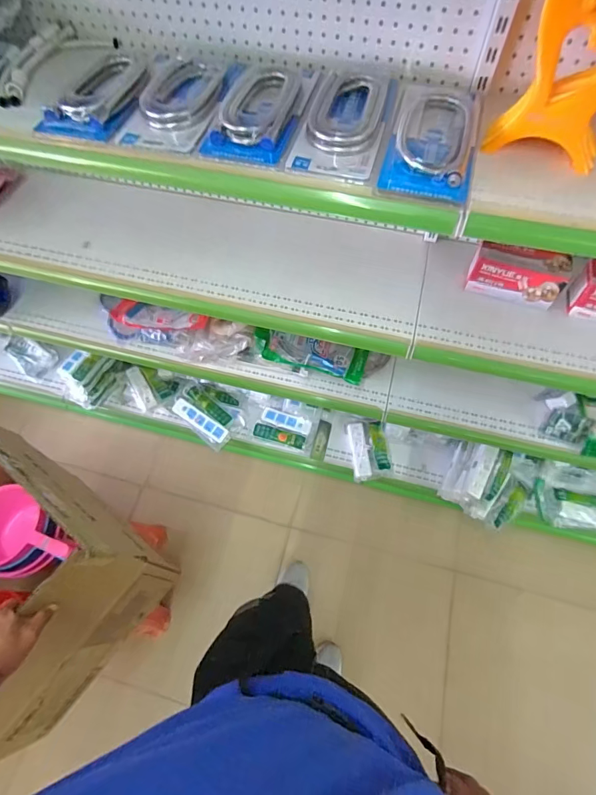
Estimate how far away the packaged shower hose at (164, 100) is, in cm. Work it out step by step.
Edge pixels: (115, 144), (226, 67)
True size ≈ 24.7 cm
Size in pixels = √((226 - 115)² + (144 - 67)²) = 135 px
Focal length ≈ 410 px
Depth = focal length × true size / size in pixels = 410 × 24.7 / 135 = 75.0 cm
